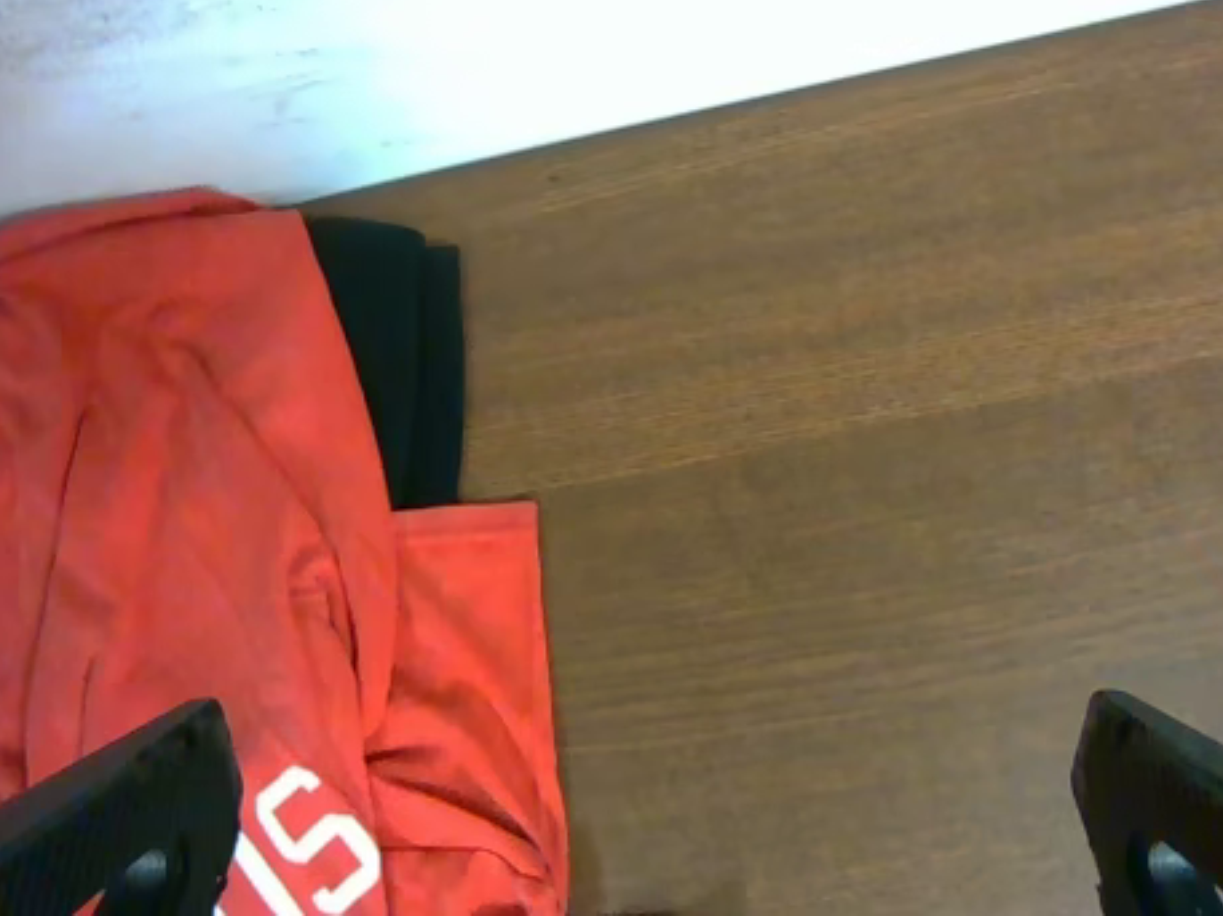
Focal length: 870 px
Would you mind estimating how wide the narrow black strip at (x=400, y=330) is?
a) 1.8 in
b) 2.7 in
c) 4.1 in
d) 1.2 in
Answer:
a
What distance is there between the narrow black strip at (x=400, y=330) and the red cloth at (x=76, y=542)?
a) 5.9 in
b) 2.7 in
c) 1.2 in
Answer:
a
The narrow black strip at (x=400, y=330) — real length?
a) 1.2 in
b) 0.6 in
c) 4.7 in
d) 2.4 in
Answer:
c
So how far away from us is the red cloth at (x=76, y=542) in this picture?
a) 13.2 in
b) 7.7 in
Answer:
a
